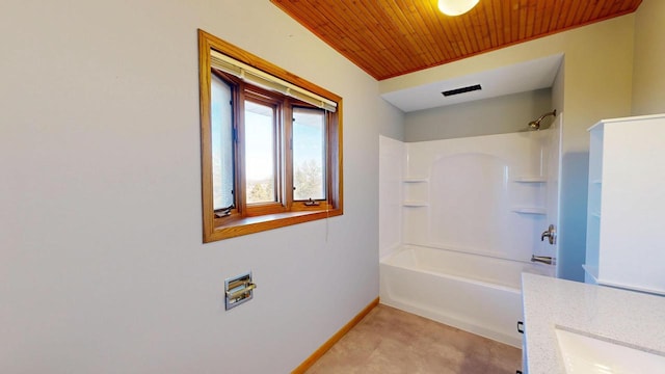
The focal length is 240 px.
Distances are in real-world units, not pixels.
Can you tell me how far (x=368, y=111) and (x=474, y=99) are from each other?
4.61ft

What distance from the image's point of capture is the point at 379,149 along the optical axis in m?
2.81

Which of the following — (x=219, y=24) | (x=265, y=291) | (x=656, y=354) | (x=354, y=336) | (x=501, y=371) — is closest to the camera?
(x=656, y=354)

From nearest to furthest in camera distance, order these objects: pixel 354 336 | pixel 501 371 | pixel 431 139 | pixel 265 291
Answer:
pixel 265 291, pixel 501 371, pixel 354 336, pixel 431 139

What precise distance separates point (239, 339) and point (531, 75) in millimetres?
3174

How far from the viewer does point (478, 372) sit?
1771 mm

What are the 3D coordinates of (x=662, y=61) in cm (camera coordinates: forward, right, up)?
(133, 181, 69)

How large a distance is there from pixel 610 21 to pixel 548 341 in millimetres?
2271

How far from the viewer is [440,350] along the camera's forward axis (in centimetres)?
200

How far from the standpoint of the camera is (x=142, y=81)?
3.26 ft

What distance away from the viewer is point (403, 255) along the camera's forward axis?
10.3 feet

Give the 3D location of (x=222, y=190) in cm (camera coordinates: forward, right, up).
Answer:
(161, -73, -2)

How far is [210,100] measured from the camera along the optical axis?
4.03 feet

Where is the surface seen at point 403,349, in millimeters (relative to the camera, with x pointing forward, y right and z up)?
(2023, 592, -1352)

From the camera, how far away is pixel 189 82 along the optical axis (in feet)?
3.73

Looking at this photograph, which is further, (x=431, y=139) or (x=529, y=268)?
(x=431, y=139)

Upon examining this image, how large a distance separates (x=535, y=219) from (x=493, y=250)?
0.56m

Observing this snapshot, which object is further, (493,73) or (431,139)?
(431,139)

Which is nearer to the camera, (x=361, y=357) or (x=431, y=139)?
(x=361, y=357)

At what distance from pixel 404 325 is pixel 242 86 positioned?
8.35 ft

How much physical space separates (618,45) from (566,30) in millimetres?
329

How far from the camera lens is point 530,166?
8.89 ft

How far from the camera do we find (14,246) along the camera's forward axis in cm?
74
